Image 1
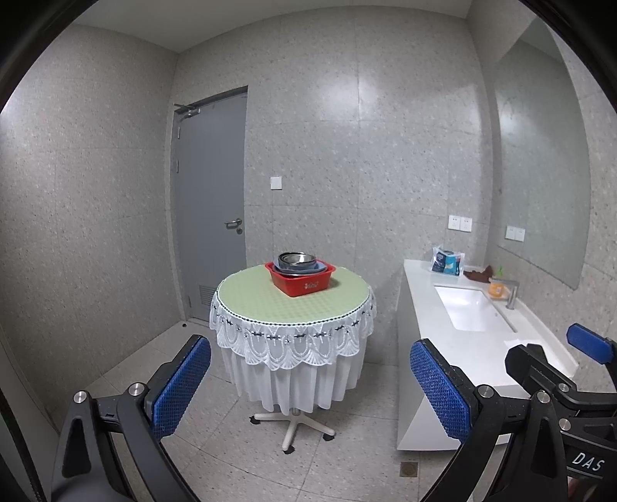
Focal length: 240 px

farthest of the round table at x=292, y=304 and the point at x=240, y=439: The point at x=240, y=439
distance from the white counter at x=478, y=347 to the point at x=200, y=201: 208.6 cm
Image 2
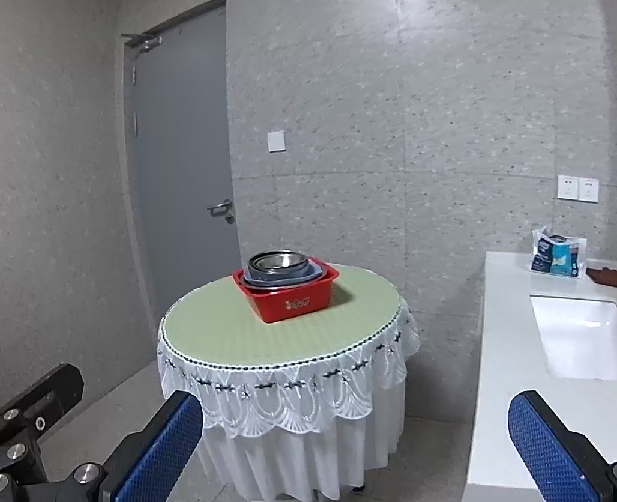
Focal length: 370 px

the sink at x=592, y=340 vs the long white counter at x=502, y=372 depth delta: 20.4 cm
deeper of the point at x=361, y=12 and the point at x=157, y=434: The point at x=361, y=12
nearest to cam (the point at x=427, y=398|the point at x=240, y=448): The point at x=240, y=448
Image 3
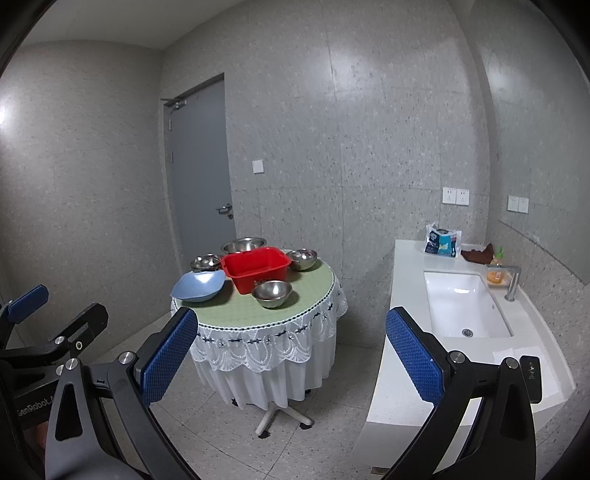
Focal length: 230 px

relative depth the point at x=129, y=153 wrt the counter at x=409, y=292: 79.9 cm
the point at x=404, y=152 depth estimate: 105.8 cm
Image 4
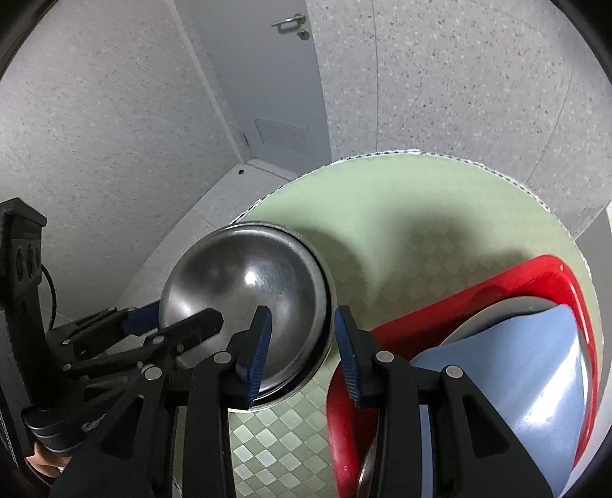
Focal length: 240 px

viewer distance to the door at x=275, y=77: 89.1 cm
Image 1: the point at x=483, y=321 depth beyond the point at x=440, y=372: 82.4 cm
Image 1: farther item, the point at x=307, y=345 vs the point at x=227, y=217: The point at x=227, y=217
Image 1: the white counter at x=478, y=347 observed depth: 59.4 cm
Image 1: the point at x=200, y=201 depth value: 183.4 cm
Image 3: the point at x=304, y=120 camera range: 123.4 cm
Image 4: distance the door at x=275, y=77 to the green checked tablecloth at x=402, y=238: 107.0 cm
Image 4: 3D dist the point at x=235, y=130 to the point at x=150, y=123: 63.4 cm
